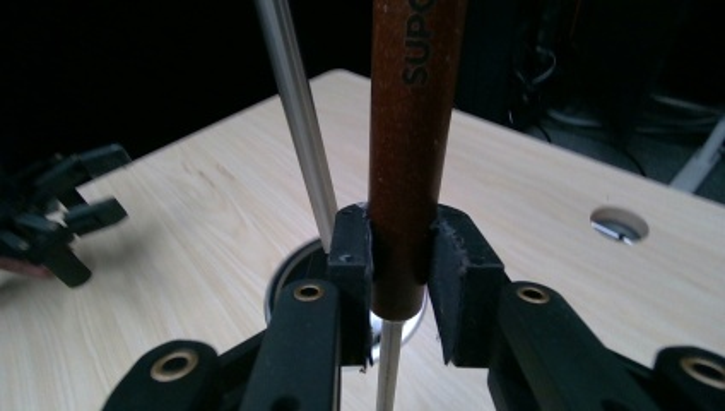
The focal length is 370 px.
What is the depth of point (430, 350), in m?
0.291
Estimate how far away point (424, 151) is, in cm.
8.0
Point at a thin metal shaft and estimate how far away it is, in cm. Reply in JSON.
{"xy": [291, 95], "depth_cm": 21.1}
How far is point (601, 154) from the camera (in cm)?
150.5
